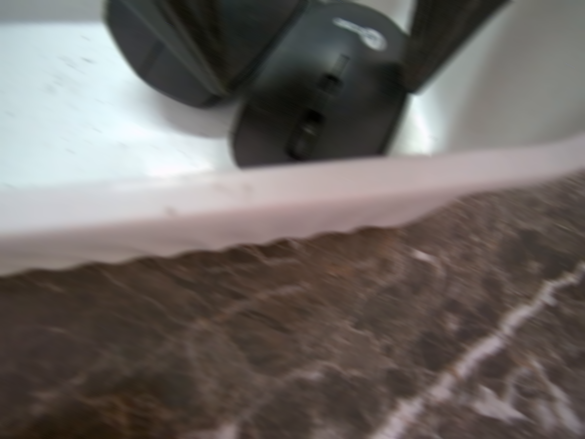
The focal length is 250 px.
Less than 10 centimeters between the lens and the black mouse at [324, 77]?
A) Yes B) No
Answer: A
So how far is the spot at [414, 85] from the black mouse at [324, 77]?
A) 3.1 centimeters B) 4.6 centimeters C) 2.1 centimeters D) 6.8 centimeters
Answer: A
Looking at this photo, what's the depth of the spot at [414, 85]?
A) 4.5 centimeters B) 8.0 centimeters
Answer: B
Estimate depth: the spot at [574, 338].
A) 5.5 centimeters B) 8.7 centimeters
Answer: B
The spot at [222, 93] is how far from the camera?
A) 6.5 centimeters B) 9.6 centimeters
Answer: B
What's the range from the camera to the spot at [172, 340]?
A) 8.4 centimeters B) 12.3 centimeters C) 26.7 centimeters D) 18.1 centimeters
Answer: A
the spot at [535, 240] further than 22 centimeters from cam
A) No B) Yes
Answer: A
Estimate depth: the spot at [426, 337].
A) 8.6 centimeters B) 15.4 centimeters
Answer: A
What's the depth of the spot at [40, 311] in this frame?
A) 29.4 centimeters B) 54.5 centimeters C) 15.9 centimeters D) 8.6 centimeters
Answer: D
